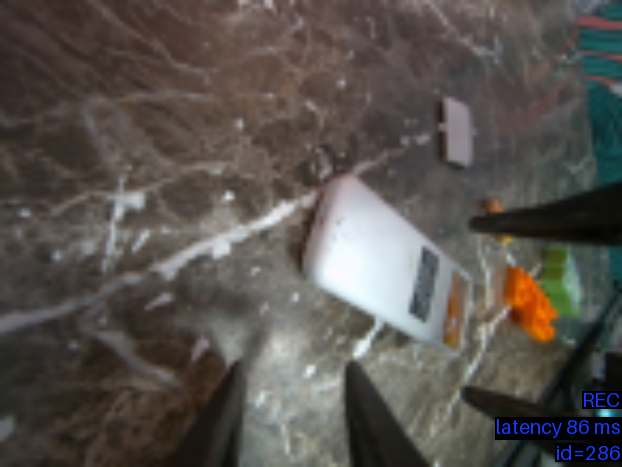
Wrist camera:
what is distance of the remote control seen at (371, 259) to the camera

13.1cm

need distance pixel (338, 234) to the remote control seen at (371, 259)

2.3cm

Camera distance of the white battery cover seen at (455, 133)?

21.5cm

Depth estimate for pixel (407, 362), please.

17.2cm

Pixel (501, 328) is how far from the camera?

25.4cm

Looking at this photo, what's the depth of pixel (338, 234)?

11.9cm

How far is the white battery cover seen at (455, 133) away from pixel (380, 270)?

14.6cm

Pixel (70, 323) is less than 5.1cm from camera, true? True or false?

false

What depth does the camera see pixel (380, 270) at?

13.4cm

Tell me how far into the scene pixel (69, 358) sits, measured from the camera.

7.6cm

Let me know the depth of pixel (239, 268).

10.9cm

